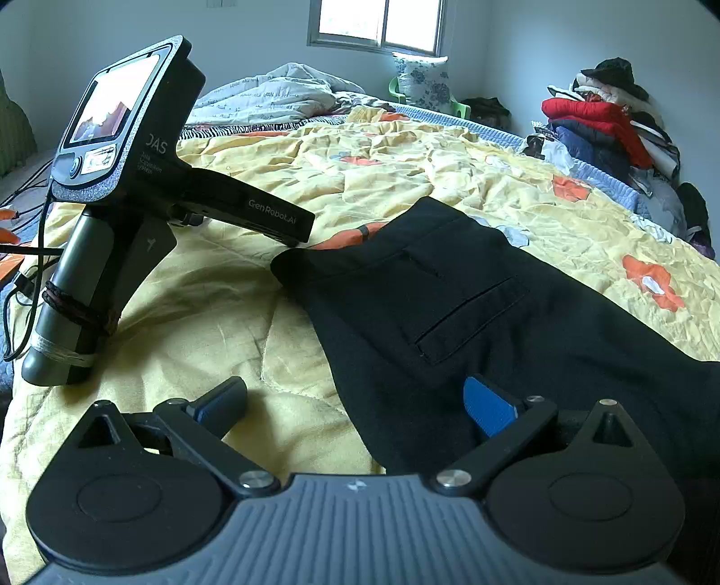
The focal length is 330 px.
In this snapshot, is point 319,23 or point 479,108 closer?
point 319,23

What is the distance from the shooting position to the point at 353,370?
147 millimetres

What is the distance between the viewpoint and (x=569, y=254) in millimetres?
284

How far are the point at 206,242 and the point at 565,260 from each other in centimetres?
31.4

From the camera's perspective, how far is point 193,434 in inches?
2.71

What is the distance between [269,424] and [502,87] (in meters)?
3.08

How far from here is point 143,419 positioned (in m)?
0.08

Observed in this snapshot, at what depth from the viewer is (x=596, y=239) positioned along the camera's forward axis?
1.084 ft

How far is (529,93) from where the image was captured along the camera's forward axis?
80.52 inches

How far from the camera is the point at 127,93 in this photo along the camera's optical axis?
104mm

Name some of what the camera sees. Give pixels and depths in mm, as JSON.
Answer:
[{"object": "bed", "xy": [269, 315], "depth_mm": 183}, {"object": "black pants", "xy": [473, 296], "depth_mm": 182}]

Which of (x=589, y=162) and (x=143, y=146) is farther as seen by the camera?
(x=589, y=162)

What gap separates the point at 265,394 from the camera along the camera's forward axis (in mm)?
140

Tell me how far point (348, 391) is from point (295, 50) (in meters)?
2.20

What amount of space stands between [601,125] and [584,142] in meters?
0.14

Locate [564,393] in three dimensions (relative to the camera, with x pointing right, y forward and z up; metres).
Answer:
(0.103, 0.141, -0.045)

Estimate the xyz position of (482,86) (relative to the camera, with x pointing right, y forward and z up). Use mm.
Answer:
(1091, 2375, 1890)
